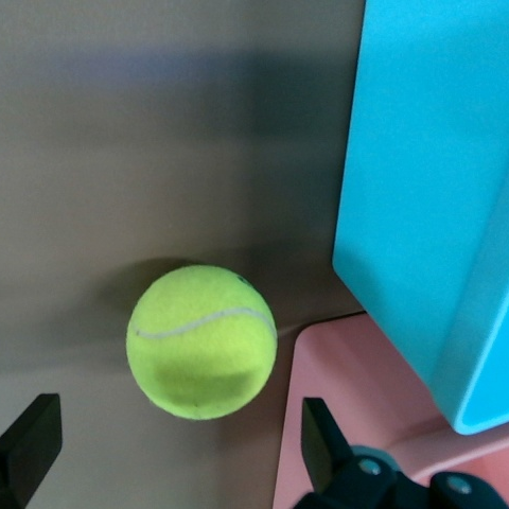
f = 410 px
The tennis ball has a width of 6.3 centimeters.
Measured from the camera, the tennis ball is 15.8 centimeters away.
